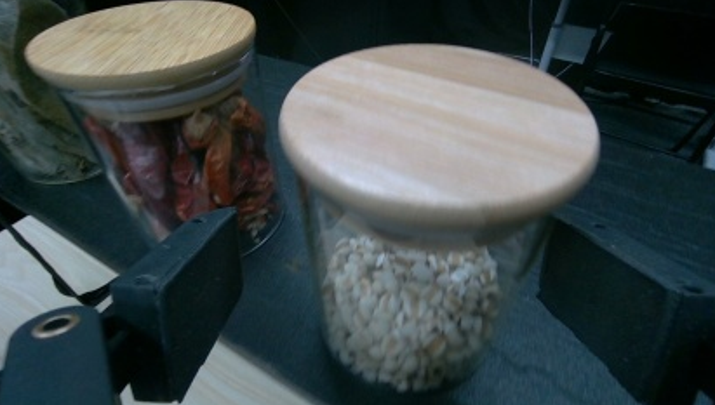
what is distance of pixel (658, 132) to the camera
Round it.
169 cm, roughly.

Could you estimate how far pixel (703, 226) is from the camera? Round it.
Its depth is about 17 cm.

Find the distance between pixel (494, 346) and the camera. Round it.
Maybe 13 cm.

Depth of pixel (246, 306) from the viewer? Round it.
About 14 cm from the camera.

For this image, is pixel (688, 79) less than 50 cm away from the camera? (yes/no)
No.

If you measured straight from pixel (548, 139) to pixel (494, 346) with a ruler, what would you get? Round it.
9 cm or so.

